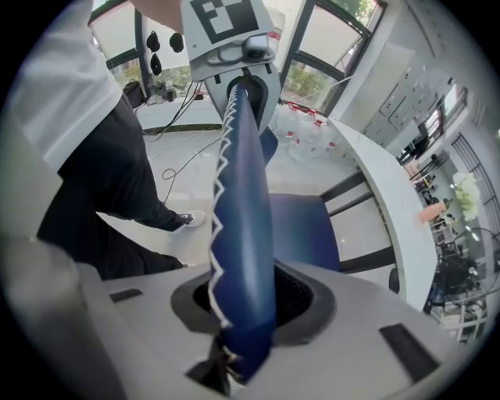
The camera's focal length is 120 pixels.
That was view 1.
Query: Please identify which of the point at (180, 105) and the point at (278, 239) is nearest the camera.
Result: the point at (278, 239)
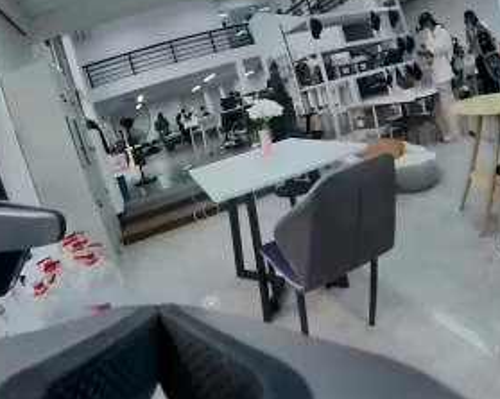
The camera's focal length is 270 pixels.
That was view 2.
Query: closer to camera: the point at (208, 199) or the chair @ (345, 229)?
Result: the chair @ (345, 229)
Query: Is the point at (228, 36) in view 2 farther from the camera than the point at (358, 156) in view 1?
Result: yep
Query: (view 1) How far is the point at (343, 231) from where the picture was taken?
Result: 0.994 meters
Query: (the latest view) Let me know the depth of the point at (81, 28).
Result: 2.373 meters
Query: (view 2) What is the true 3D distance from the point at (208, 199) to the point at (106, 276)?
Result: 1.770 meters
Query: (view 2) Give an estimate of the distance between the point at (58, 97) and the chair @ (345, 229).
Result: 1.960 meters
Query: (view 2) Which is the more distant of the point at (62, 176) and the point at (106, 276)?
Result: the point at (62, 176)
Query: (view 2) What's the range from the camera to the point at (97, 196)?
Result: 1.981 meters
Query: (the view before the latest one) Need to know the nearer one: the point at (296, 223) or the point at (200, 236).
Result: the point at (296, 223)
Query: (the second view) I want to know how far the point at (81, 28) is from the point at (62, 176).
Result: 2.101 meters
